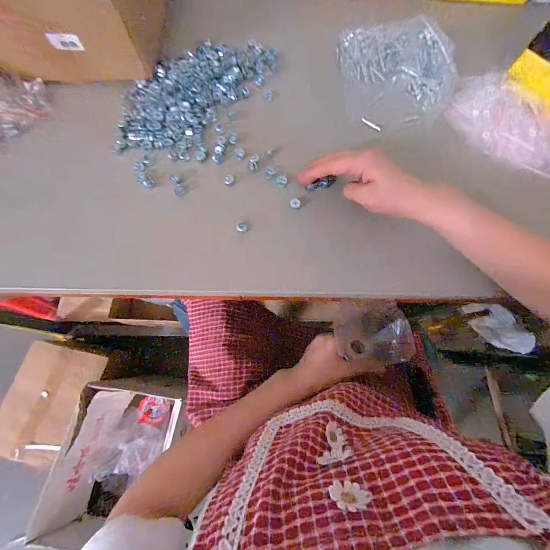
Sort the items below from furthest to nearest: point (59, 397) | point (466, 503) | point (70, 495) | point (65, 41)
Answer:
1. point (59, 397)
2. point (70, 495)
3. point (65, 41)
4. point (466, 503)

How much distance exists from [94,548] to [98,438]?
65.6 cm

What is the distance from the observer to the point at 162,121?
0.39m

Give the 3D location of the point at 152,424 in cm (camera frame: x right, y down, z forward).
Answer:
(-36.1, 44.1, 79.2)

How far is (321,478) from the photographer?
21.1 cm

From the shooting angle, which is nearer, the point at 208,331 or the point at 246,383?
the point at 246,383

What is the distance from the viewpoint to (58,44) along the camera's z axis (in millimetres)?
370

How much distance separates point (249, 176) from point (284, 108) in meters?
0.13

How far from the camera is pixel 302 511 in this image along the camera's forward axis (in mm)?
187

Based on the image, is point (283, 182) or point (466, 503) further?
point (283, 182)

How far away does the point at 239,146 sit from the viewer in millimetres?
393

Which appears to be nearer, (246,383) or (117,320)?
(246,383)

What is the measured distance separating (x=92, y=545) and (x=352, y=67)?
0.69 meters

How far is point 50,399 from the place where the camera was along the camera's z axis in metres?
0.79

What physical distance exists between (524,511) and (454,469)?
0.123 feet

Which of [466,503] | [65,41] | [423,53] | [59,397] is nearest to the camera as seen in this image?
[466,503]

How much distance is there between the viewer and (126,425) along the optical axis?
31.68 inches

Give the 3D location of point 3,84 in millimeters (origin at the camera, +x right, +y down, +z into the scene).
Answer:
(-401, -283, 396)

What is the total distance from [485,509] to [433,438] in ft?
0.19

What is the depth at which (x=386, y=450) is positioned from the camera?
0.22 meters

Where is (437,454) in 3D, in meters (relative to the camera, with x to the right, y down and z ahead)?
(0.124, 0.137, 0.206)

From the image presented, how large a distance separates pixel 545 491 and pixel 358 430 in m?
0.14

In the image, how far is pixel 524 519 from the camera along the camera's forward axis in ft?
0.52
